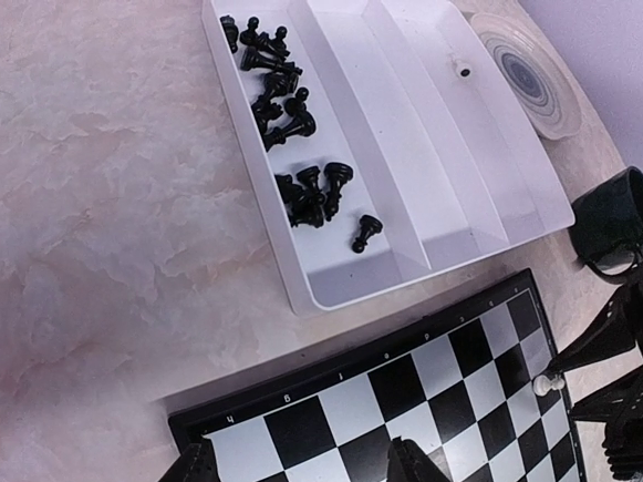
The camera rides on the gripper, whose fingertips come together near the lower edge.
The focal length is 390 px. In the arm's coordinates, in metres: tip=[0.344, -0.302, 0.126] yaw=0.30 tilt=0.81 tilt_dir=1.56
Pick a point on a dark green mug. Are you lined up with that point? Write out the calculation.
Dark green mug: pixel (609, 232)
Going straight down, the gripper lands at: (240, 426)
Error right in the picture ≈ 0.328 m
Error up in the picture ≈ 0.129 m
Picture right, in the arm's axes = (cos(yaw), sin(yaw)) = (cos(0.30), sin(0.30)) = (0.955, 0.296)
Picture up, in the arm's axes = (-sin(yaw), cos(yaw)) = (-0.296, 0.955)
Move = error right · picture right + error up · picture up = 0.328 · (0.955, 0.296) + 0.129 · (-0.296, 0.955) = (0.275, 0.220) m
Target = tip + move = (0.344, -0.302) + (0.275, 0.220) = (0.619, -0.082) m
Distance to move = √(0.275² + 0.220²) = 0.352 m
Lined up (within 0.02 m)? 0.352 ≥ 0.02, so no
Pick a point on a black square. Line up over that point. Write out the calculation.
Black square: pixel (299, 427)
Going straight down, the gripper lands at: (240, 426)
Error right in the picture ≈ 0.031 m
Error up in the picture ≈ -0.002 m
Picture right, in the arm's axes = (cos(yaw), sin(yaw)) = (cos(0.30), sin(0.30)) = (0.955, 0.296)
Picture up, in the arm's axes = (-sin(yaw), cos(yaw)) = (-0.296, 0.955)
Move = error right · picture right + error up · picture up = 0.031 · (0.955, 0.296) + (-0.002) · (-0.296, 0.955) = (0.030, 0.007) m
Target = tip + move = (0.344, -0.302) + (0.030, 0.007) = (0.374, -0.295) m
Distance to move = √(0.030² + 0.007²) = 0.031 m
Lined up before the move (within 0.02 m)? 0.031 ≥ 0.02, so no
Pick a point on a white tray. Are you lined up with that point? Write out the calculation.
White tray: pixel (442, 146)
Going straight down, the gripper lands at: (240, 426)
Error right in the picture ≈ 0.157 m
Error up in the picture ≈ 0.196 m
Picture right, in the arm's axes = (cos(yaw), sin(yaw)) = (cos(0.30), sin(0.30)) = (0.955, 0.296)
Picture up, in the arm's axes = (-sin(yaw), cos(yaw)) = (-0.296, 0.955)
Move = error right · picture right + error up · picture up = 0.157 · (0.955, 0.296) + 0.196 · (-0.296, 0.955) = (0.092, 0.234) m
Target = tip + move = (0.344, -0.302) + (0.092, 0.234) = (0.436, -0.068) m
Distance to move = √(0.092² + 0.234²) = 0.251 m
Lined up (within 0.02 m)? 0.251 ≥ 0.02, so no
